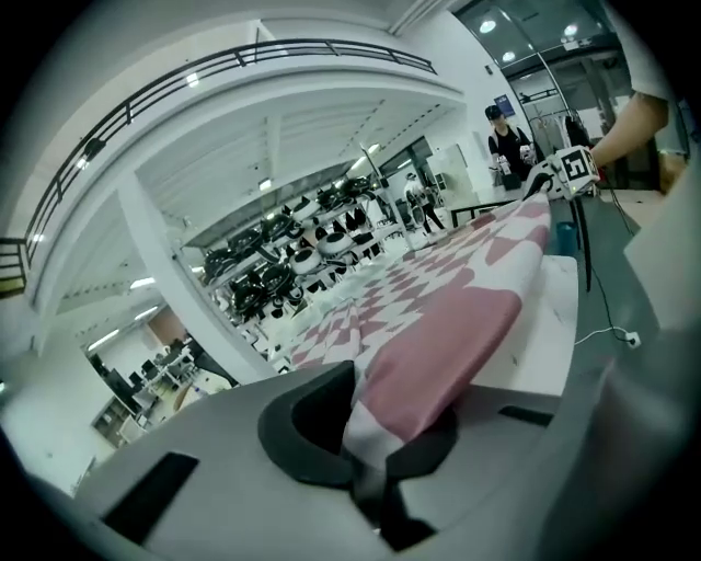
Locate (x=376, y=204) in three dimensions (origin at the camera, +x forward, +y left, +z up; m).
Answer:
(6.872, -1.031, 3.301)

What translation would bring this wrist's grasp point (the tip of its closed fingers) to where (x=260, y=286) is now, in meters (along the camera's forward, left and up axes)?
(1.331, 0.874, -0.011)

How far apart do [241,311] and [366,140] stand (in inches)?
172.71

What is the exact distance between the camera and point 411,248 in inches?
72.59

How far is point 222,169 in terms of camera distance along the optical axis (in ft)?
5.71

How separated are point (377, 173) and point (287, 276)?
135.3cm

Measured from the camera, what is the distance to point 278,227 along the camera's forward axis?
1.25 meters

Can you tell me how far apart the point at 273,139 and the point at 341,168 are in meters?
1.10

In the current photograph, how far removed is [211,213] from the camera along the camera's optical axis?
99.83 inches

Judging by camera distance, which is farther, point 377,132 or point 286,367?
point 377,132

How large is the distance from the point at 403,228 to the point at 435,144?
3551mm

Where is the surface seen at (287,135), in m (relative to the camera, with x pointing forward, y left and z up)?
(1.897, 0.957, 2.127)

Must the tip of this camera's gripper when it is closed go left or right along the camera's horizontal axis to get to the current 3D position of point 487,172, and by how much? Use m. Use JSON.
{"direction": "right", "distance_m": 2.814}

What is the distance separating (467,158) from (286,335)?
4688 millimetres

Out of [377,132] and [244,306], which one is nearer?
[244,306]

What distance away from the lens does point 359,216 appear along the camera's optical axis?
7.063ft

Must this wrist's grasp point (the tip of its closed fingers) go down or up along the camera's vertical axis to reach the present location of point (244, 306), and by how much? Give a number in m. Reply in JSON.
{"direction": "down", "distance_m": 0.167}

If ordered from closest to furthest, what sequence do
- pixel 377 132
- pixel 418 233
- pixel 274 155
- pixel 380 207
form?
pixel 274 155
pixel 377 132
pixel 418 233
pixel 380 207

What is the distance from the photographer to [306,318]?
5.607 ft

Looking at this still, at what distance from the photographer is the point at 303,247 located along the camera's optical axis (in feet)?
6.24

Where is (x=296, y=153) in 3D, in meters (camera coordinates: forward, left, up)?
(2.563, 1.043, 2.332)

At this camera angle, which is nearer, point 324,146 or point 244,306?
point 244,306

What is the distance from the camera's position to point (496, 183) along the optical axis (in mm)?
2508

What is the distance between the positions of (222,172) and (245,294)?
201.4 cm

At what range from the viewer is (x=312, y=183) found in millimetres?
1630

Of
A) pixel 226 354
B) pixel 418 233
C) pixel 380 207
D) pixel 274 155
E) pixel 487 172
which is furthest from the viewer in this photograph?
pixel 380 207

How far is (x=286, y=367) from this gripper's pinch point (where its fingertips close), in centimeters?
235.9
